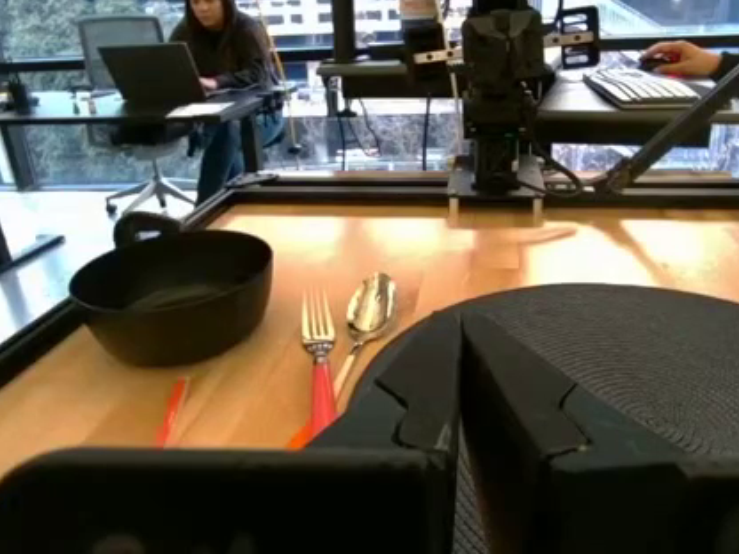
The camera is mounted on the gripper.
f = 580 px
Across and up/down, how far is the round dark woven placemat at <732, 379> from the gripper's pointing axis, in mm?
Right 223 millimeters, down 171 millimeters
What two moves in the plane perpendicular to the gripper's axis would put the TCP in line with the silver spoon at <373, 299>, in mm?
Left 31 millimeters, down 165 millimeters
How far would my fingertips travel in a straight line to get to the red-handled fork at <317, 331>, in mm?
Approximately 383 millimeters
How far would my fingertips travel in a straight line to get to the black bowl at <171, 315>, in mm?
Approximately 356 millimeters
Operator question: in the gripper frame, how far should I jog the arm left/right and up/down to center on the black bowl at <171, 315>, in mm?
Left 175 millimeters, down 139 millimeters
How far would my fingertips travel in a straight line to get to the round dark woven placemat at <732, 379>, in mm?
Approximately 373 millimeters
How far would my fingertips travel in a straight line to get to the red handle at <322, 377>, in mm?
Approximately 325 millimeters
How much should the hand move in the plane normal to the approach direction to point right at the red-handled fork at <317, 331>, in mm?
Left 77 millimeters, down 180 millimeters
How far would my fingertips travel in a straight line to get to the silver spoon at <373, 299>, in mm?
Approximately 396 millimeters
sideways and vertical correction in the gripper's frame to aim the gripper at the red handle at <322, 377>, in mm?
Left 64 millimeters, down 181 millimeters
